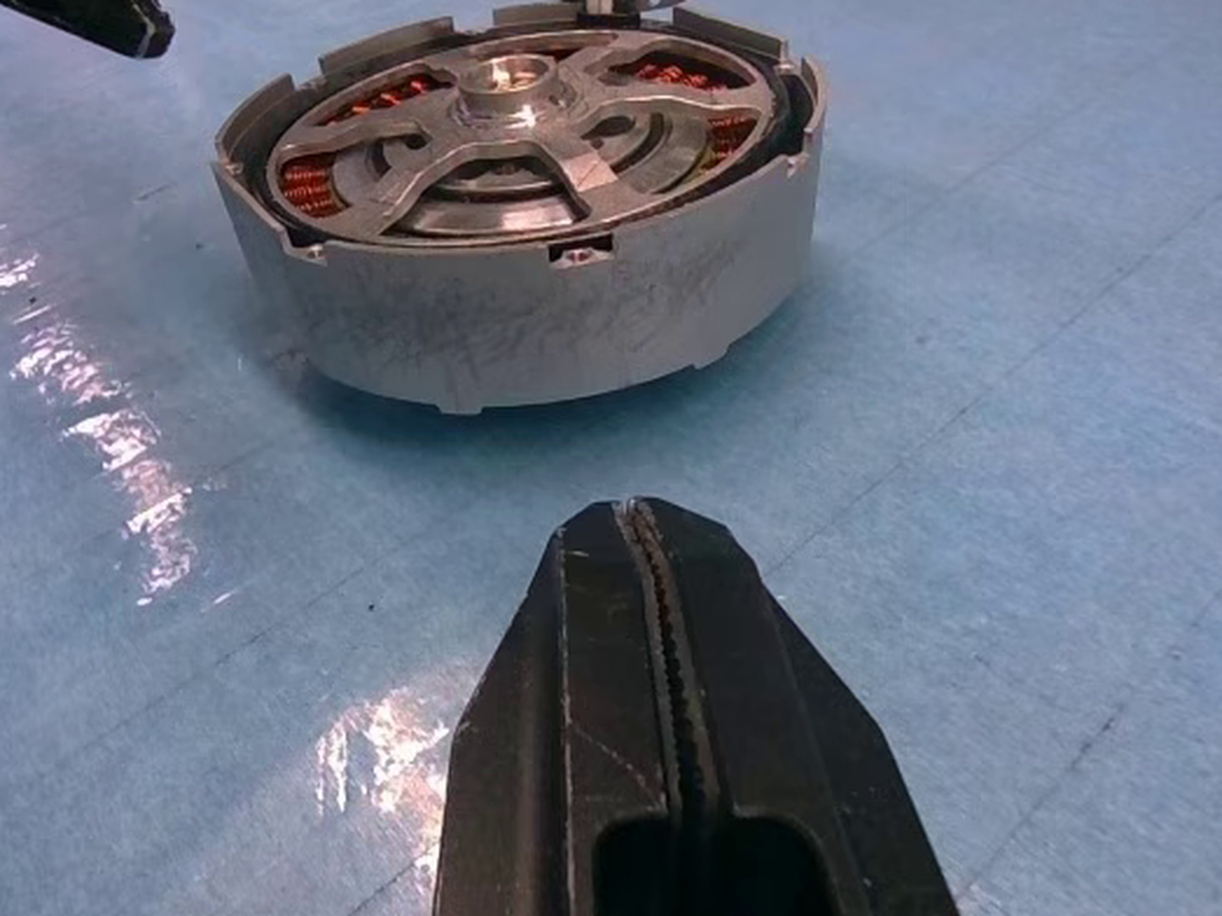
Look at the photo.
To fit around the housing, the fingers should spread 9.2 cm.
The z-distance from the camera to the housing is 13.1 cm.
